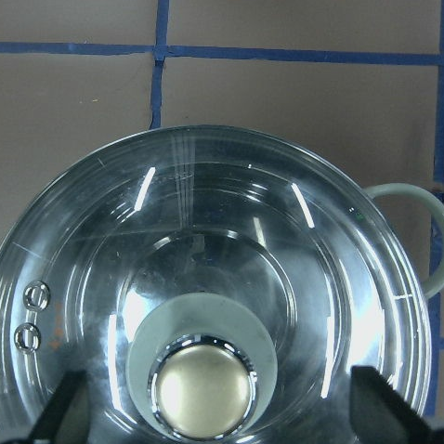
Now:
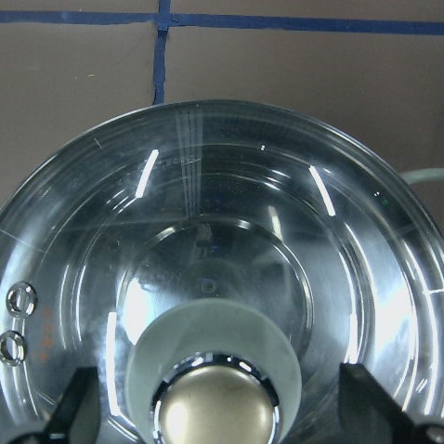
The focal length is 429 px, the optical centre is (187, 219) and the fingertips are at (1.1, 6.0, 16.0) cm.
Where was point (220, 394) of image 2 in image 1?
[206, 368]
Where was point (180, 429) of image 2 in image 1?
[173, 398]
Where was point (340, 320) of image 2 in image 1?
[320, 322]
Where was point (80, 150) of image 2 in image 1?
[87, 168]
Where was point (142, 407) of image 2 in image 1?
[140, 385]
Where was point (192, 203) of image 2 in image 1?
[186, 215]
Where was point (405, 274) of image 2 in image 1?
[373, 279]
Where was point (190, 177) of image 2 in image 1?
[184, 192]
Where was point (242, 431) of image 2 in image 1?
[225, 398]
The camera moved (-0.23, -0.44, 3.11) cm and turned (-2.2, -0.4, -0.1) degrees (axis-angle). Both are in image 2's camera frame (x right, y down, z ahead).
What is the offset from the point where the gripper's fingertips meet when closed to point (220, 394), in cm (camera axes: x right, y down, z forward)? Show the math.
Same point in image 1: (206, 368)
Lens distortion: small
Without the rotation = (206, 368) rotated by (2.2, 0.4, 0.1) degrees = (209, 350)
Parallax in y = 350 - 394 = -44 px
Pixels from centre = 350 - 219 = 131 px
Depth = (focal length × move down - pixels from centre × move ahead) / parallax = (429 × (-0.44) - 131 × 3.11) / (-44) = (-188.76 - 407.41) / (-44) = -596.17 / (-44) = 13.5 cm
Right of the camera = (x - centre x) × depth / focal length = (220 - 187) × 13.5 / 429 = 1.0 cm
Down from the camera = (y - centre y) × depth / focal length = (394 - 219) × 13.5 / 429 = 5.5 cm
Offset = (right, down, depth) - fingertips = (1.0, 5.5, 13.5) - (1.1, 6.0, 16.0) = (-0.1, -0.5, -2.5) cm
Would the fingertips close on that exact spot? yes
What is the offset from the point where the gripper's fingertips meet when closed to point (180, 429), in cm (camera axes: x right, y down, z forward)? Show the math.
Same point in image 1: (173, 398)
Lens distortion: small
Without the rotation = (173, 398) rotated by (2.2, 0.4, 0.1) degrees = (176, 379)
Parallax in y = 379 - 429 = -50 px
Pixels from centre = 379 - 219 = 160 px
Depth = (focal length × move down - pixels from centre × move ahead) / parallax = (429 × (-0.44) - 160 × 3.11) / (-50) = (-188.76 - 497.6) / (-50) = -686.36 / (-50) = 13.7 cm
Right of the camera = (x - centre x) × depth / focal length = (180 - 187) × 13.7 / 429 = -0.2 cm
Down from the camera = (y - centre y) × depth / focal length = (429 - 219) × 13.7 / 429 = 6.7 cm
Offset = (right, down, depth) - fingertips = (-0.2, 6.7, 13.7) - (1.1, 6.0, 16.0) = (-1.3, 0.7, -2.3) cm
Would the fingertips close on that exact spot? yes
